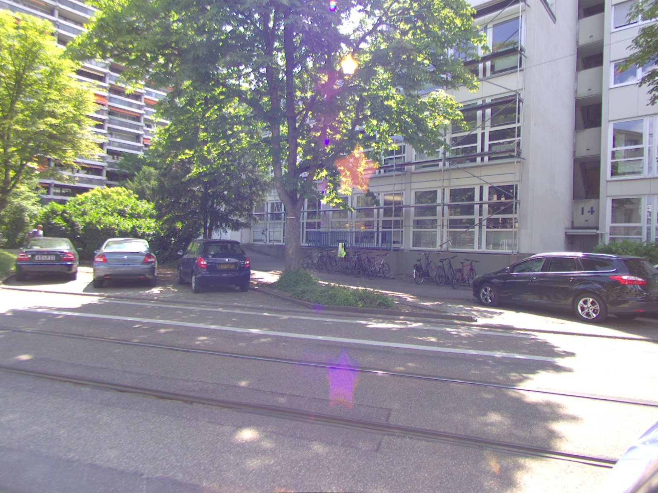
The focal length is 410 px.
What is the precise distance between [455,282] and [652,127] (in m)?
12.7

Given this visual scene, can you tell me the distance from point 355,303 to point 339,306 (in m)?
0.38

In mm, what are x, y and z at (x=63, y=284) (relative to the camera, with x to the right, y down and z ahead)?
(-8099, 1121, 12257)

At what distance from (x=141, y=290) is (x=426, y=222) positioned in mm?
14690

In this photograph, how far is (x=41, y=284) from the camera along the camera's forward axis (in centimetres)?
1220

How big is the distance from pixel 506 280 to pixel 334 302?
4902 mm

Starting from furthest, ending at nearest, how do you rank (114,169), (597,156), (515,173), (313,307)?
(114,169) > (597,156) > (515,173) > (313,307)

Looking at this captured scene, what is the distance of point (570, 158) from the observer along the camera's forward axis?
2163cm

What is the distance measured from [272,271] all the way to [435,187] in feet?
28.3

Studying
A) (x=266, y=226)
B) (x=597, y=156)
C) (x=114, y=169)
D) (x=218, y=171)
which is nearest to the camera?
(x=218, y=171)

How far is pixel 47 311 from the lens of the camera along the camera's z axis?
7.81 m

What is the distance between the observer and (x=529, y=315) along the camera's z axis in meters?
9.38

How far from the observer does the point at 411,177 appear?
20.4 m

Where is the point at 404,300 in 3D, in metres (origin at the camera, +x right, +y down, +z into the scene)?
(2.07, 1.41, 11.26)

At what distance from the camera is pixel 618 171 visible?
71.0 ft

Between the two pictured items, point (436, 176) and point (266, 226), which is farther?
point (266, 226)

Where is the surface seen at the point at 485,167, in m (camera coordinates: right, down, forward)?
(6.82, -3.33, 18.00)

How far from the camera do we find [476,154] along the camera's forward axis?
17971mm

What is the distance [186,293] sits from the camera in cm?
1103

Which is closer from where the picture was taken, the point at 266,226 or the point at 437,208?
the point at 437,208

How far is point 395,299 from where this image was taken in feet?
34.1

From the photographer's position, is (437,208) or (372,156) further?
(437,208)

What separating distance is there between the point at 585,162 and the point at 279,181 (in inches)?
831
